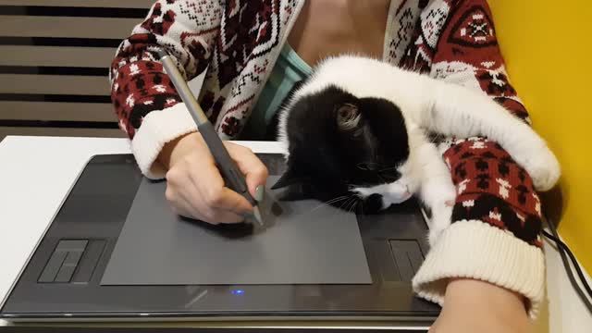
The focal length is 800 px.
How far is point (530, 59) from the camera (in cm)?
66.5
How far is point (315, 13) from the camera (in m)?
0.78
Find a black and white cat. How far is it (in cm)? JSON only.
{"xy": [391, 136], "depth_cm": 69.8}
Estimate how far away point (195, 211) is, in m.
0.57
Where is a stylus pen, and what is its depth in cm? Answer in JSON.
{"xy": [210, 134], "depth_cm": 59.5}
